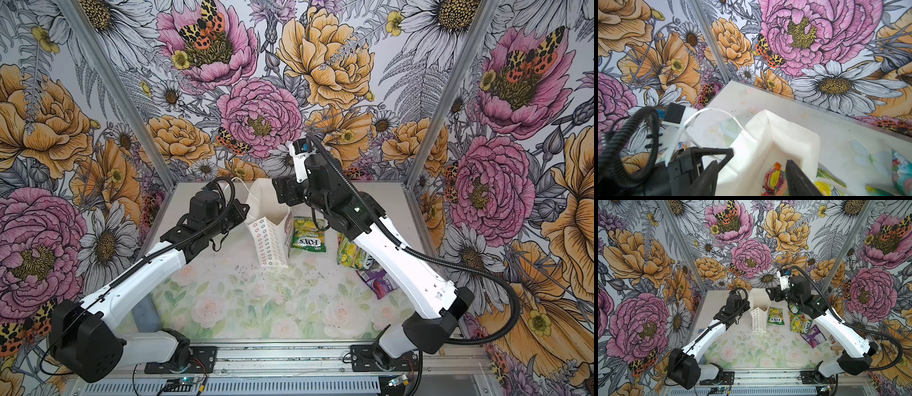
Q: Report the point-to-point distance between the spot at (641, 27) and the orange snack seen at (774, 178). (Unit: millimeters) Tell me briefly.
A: 680 mm
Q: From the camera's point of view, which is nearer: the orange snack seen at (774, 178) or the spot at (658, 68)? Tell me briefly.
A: The orange snack seen at (774, 178).
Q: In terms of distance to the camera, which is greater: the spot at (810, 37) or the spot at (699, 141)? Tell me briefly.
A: The spot at (699, 141) lies farther out.
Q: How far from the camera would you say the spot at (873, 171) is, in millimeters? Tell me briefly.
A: 360 mm or so.
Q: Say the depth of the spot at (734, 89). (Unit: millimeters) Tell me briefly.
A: The camera is 723 mm from the spot at (734, 89).
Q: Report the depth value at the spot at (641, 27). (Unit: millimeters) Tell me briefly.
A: It's about 410 mm away.
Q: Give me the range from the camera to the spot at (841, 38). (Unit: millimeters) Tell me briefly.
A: It's about 320 mm away.
